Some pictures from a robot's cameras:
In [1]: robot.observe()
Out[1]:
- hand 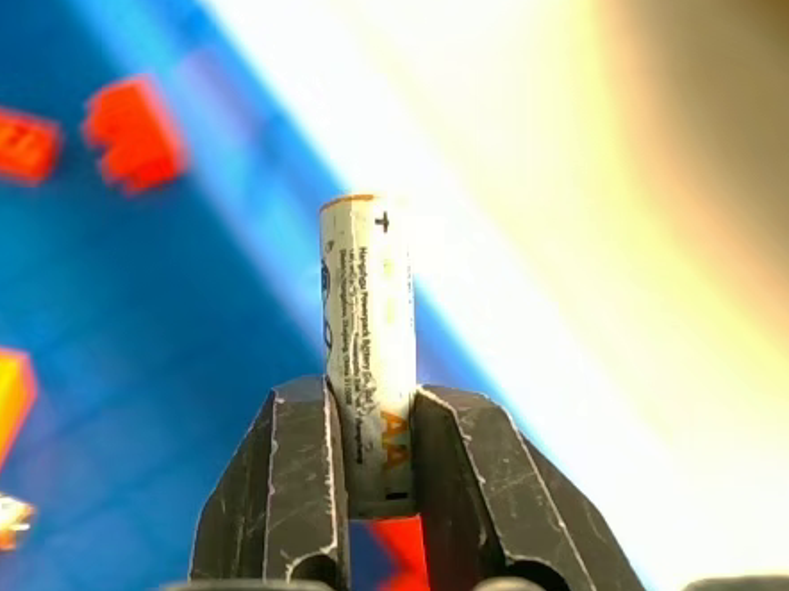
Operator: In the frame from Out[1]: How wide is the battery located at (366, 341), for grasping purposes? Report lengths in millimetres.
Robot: Around 13 mm
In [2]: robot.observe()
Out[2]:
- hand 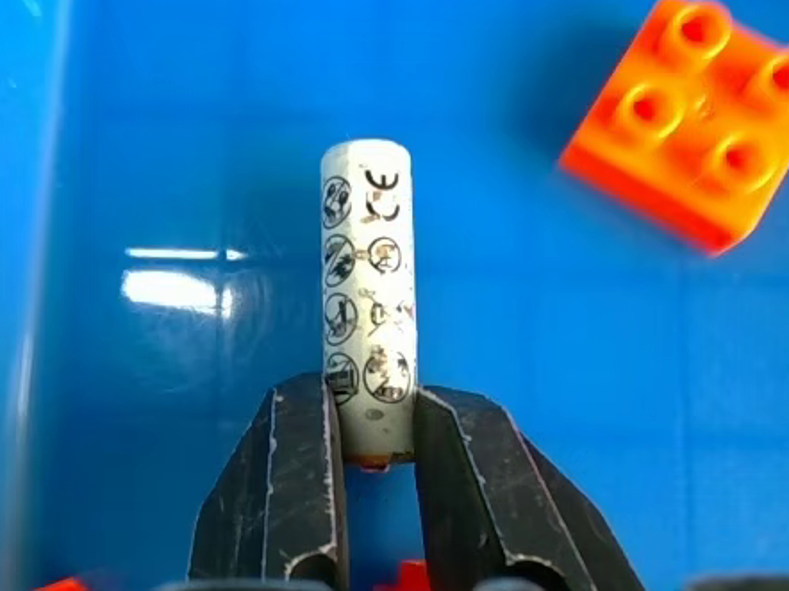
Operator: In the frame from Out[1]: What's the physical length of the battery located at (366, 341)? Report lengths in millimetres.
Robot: Around 48 mm
